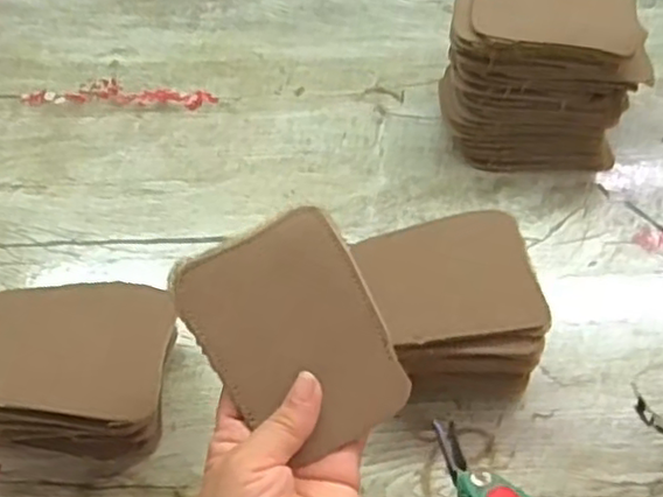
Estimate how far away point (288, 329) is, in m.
0.368
